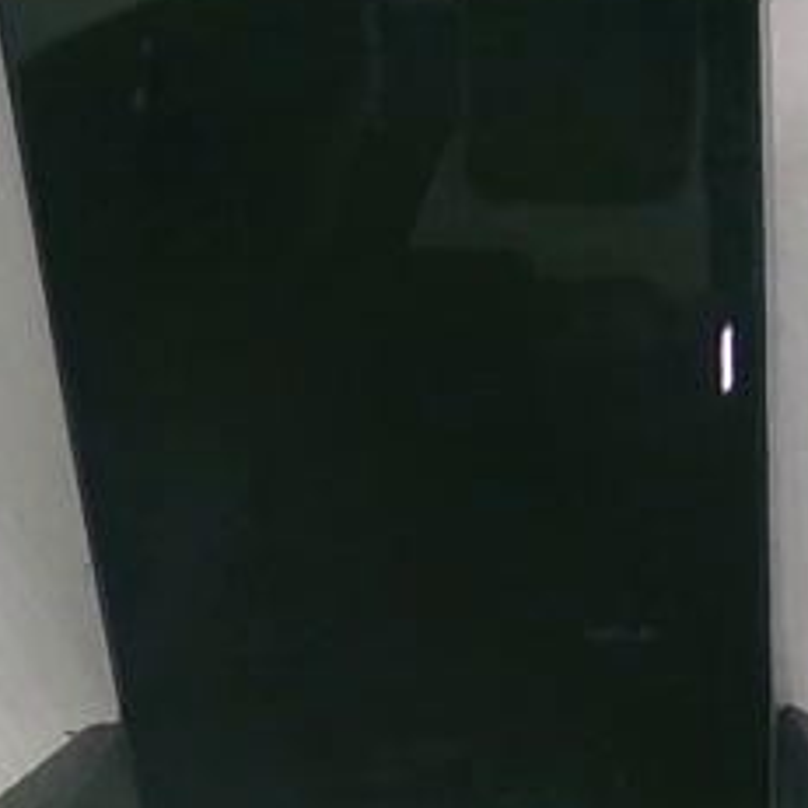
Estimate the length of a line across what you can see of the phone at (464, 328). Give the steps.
Physical size ≈ 6.9 cm
Opposite edges: (52, 337), (765, 322)
Apparent size = √((765 − 52)² + (337 − 322)²) = 713 px
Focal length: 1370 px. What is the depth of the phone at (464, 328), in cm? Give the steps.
Depth = focal length × physical size / apparent size = 1370 × 6.9 / 713 = 13.3 cm
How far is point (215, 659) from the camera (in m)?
0.145
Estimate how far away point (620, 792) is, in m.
0.148
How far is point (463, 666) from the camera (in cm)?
14.4
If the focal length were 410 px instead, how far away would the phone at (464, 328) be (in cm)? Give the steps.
Depth = focal length × physical size / apparent size = 410 × 6.9 / 713 = 4.0 cm
